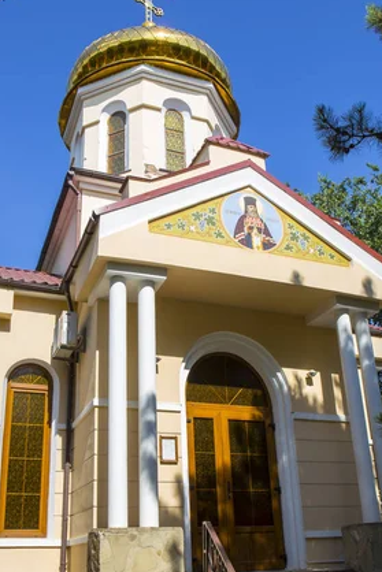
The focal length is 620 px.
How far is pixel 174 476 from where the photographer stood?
27.4 ft

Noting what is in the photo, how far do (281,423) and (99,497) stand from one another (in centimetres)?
323

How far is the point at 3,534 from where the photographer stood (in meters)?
8.40

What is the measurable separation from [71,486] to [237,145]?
6021 mm

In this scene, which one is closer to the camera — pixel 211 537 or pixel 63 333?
pixel 211 537

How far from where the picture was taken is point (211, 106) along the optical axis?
14.5m

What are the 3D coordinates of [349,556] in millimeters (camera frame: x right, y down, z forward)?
(2104, 3579, 8112)

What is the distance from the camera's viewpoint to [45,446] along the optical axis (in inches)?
360

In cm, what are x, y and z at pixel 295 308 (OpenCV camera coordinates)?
(168, 37, 1008)

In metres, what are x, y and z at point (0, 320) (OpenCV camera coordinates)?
(-2.93, 0.54, 9.50)

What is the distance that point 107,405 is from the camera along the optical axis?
815cm

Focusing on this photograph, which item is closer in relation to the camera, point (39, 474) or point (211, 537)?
point (211, 537)

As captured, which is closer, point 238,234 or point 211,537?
point 211,537

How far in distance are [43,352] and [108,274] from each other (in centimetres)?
229

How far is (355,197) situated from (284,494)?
1444 centimetres

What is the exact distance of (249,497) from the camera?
9044 mm

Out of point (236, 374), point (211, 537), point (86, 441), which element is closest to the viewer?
point (211, 537)

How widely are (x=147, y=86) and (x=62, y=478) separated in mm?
8746

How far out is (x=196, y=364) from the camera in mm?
9634

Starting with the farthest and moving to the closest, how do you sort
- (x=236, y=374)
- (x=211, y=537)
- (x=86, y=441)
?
(x=236, y=374)
(x=86, y=441)
(x=211, y=537)

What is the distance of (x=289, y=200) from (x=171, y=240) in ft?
7.21

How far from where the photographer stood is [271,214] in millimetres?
9440

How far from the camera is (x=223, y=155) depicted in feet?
33.9
